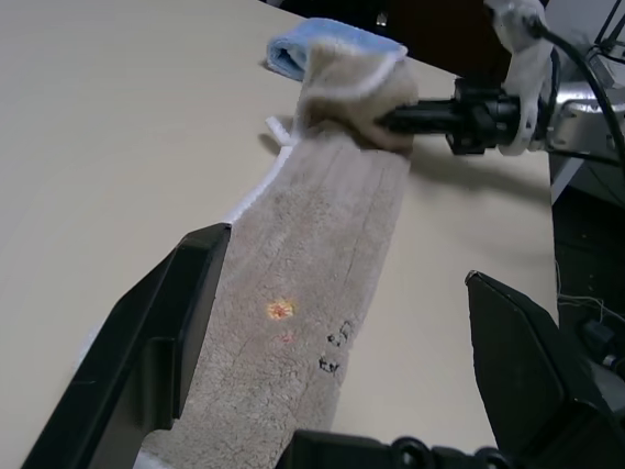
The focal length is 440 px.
> How far away from the viewer does point (497, 135) sit in cm? A rough figure will do.
37 cm
> How far away from the viewer does the flower @ (280, 310) sit in cm? A rough figure will do.
26 cm
> How far away from the viewer does point (126, 327) sit in cm? A rough figure will do.
8 cm
> How far away from the viewer does point (339, 241) sit in cm? A rough figure will do.
31 cm
> How far away from the viewer does point (568, 81) sit in cm? A rough figure will do.
36 cm
> How far away from the viewer does point (168, 408) sit in cm? A rough figure will do.
8 cm
> what is distance of point (180, 338) to the camera
Answer in cm. A rough figure will do.
8 cm
